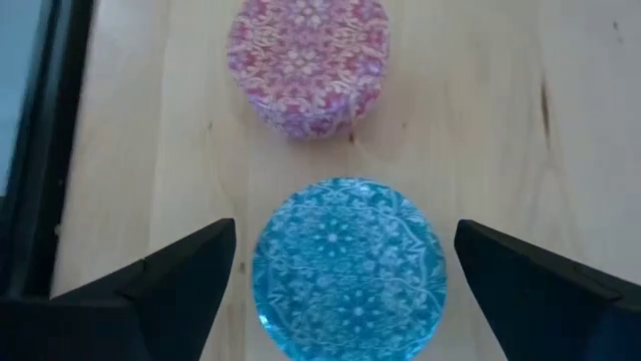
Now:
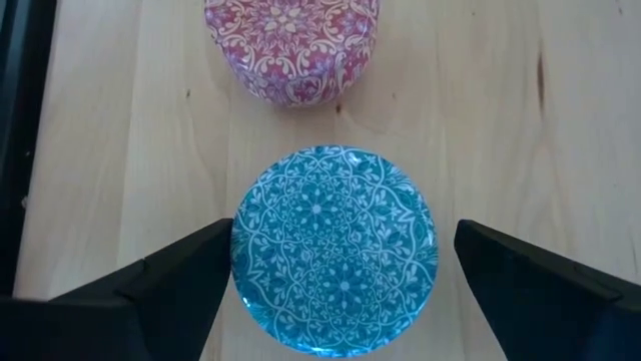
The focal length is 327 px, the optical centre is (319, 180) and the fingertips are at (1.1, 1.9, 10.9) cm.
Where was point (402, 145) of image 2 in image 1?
[412, 172]
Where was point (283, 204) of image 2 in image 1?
[302, 232]
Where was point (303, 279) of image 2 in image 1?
[320, 303]
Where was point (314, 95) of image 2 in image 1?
[329, 129]
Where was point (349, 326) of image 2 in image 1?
[361, 350]
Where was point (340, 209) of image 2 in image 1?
[354, 239]
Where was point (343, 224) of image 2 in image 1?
[357, 252]
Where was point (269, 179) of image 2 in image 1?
[289, 209]
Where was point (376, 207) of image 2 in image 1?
[388, 237]
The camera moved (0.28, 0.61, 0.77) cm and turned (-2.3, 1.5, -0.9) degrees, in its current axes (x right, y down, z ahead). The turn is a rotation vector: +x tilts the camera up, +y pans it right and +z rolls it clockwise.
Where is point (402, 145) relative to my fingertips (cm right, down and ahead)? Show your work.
Match in image 1: (412, 172)
Lens distortion: small
With the camera's turn undone = (412, 172) rotated by (2.3, -1.5, 0.9) degrees = (403, 160)
Disparity in y = 160 - 145 = 15 px
Pixels from centre = 160 - 180 = -20 px
Depth = (focal length × move down - pixels from centre × move ahead) / disparity = (327 × 0.61 - (-20) × 0.77) / 15 = (199.47 - (-15.4)) / 15 = 214.87 / 15 = 14.3 cm
Right of the camera = (x - centre x) × depth / focal length = (402 - 319) × 14.3 / 327 = 3.6 cm
Down from the camera = (y - centre y) × depth / focal length = (145 - 180) × 14.3 / 327 = -1.5 cm
From the fingertips = (right, down, depth) - fingertips = (3.6, -1.5, 14.3) - (1.1, 1.9, 10.9) = (2.5, -3.4, 3.4) cm
Would closing now pinch that exact spot? no
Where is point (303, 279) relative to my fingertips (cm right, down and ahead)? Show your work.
Match in image 1: (320, 303)
Lens distortion: small
With the camera's turn undone = (320, 303) rotated by (2.3, -1.5, 0.9) degrees = (310, 288)
Disparity in y = 288 - 279 = 9 px, too small to triangulate
Depth by eye ≈ 9.3 cm
Right of the camera = (x - centre x) × depth / focal length = (303 - 319) × 9.3 / 327 = -0.5 cm
Down from the camera = (y - centre y) × depth / focal length = (279 - 180) × 9.3 / 327 = 2.8 cm
From the fingertips = (right, down, depth) - fingertips = (-0.5, 2.8, 9.3) - (1.1, 1.9, 10.9) = (-1.6, 0.9, -1.6) cm
Would closing now pinch that exact spot? yes
